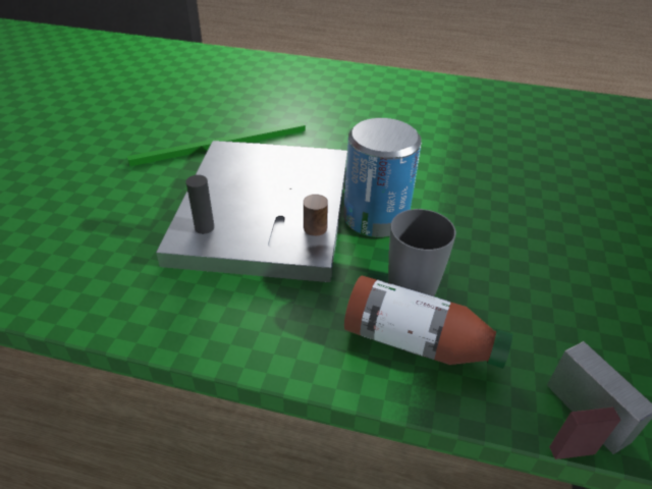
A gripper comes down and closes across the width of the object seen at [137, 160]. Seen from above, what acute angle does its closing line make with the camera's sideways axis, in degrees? approx. 65 deg
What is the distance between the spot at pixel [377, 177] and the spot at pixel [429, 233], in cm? approx. 7.7 cm
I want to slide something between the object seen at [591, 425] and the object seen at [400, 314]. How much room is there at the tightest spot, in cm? approx. 6.2 cm
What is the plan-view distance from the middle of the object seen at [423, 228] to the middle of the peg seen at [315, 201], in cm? approx. 12.0 cm
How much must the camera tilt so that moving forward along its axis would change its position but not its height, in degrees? approx. 42 deg
